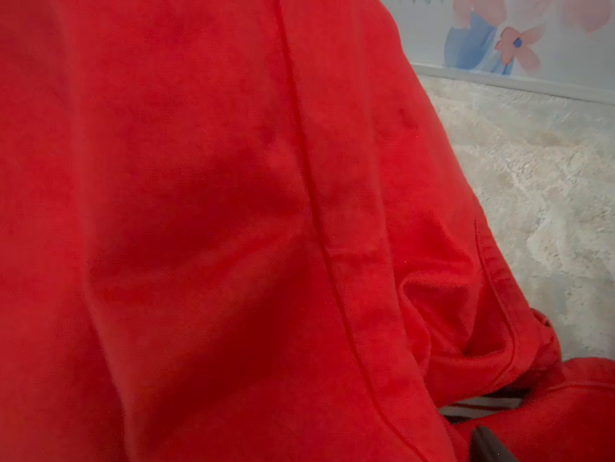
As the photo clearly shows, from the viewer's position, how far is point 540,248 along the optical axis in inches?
7.54

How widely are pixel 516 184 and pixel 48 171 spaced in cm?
24.8

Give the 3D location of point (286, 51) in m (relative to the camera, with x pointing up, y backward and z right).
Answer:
(0.033, -0.069, -0.004)

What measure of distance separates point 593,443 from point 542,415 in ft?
0.074

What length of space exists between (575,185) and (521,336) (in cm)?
14.0

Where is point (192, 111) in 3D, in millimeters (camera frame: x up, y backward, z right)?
(20, -67, -21)

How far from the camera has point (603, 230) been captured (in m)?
0.181

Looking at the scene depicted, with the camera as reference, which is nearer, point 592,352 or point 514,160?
point 592,352

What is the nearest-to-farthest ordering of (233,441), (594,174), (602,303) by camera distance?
(233,441) < (602,303) < (594,174)

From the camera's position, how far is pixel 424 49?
1.236 ft

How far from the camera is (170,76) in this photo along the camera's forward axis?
0.067m

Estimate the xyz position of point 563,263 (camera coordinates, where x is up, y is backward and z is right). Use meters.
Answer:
(-0.019, -0.181, 0.157)

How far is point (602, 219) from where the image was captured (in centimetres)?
18.4

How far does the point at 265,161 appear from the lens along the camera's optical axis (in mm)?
70

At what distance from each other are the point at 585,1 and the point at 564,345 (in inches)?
10.61

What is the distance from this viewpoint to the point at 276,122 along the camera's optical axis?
0.231 ft

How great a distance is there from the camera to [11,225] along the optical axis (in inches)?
2.96

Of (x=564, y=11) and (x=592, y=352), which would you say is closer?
(x=592, y=352)

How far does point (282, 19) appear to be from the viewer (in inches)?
2.69

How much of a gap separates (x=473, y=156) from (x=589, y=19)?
0.158m

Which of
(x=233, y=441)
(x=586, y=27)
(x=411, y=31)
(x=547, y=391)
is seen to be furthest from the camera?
(x=411, y=31)

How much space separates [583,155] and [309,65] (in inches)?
9.52

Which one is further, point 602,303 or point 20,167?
point 602,303
